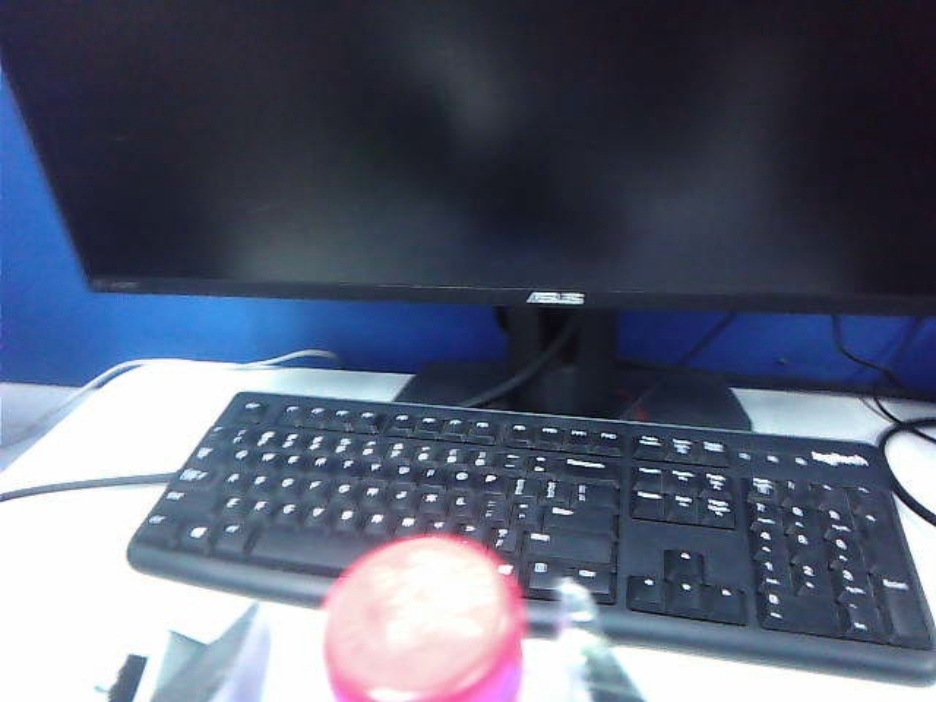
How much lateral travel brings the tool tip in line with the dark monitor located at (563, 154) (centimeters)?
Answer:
5 centimeters right
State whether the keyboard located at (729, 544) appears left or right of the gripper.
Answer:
Right
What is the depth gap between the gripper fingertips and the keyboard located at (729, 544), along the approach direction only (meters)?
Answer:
0.20 meters
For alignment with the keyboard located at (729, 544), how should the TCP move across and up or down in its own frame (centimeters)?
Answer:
14 centimeters right, then 20 centimeters down
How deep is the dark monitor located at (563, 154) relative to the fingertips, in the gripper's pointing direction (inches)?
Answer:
11 inches
